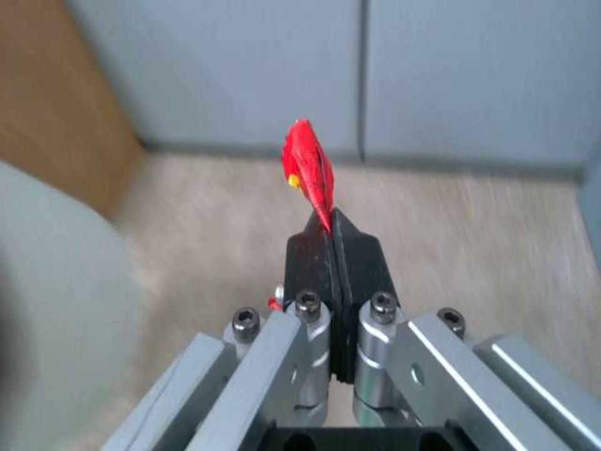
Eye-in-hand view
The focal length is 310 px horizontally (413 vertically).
**What's the z-distance of pixel (377, 115) from the camera? Answer in m. Tell me briefly.**
Close to 0.604 m.

**Pixel (281, 244) is how far from the camera? Answer in m. Tell me briefly.**
Pixel (281, 244) sits about 0.623 m away.

**Given pixel (559, 59) and pixel (104, 177), return the one closer to the camera. Tell me briefly.**
Pixel (559, 59), it seems.

**Estimate the camera's range to pixel (509, 134). Answer in m. Tell me briefly.**
Pixel (509, 134) sits about 0.574 m away.

**What's the depth to pixel (470, 156)? Answer in m. Tell me briefly.**
The camera is 0.631 m from pixel (470, 156).

